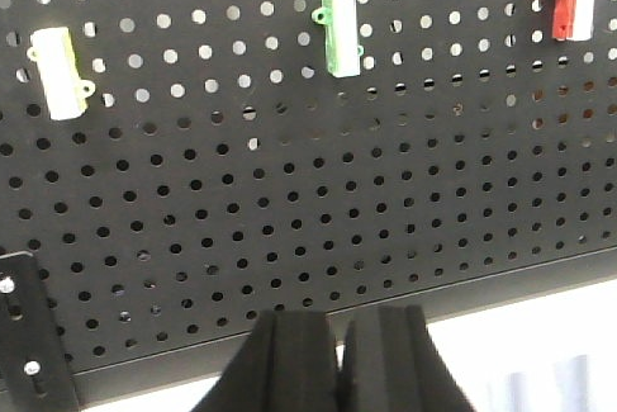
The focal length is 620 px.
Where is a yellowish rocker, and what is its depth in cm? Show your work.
Position in the image: (60, 70)
Opposite edges: (46, 30), (77, 117)
Apparent size = sqrt((77 - 46)**2 + (117 - 30)**2) = 92 px
Actual size ~ 3.8 cm
Distance = focal length * actual size / apparent size = 620 * 3.8 / 92 = 25.6 cm
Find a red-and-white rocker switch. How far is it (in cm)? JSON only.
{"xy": [573, 0], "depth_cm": 31.7}
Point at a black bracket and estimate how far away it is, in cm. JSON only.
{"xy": [19, 346], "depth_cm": 30.7}
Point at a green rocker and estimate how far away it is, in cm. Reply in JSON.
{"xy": [341, 32], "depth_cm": 28.8}
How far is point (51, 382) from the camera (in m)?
0.316
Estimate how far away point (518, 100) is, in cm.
34.1
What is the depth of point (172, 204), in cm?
31.0
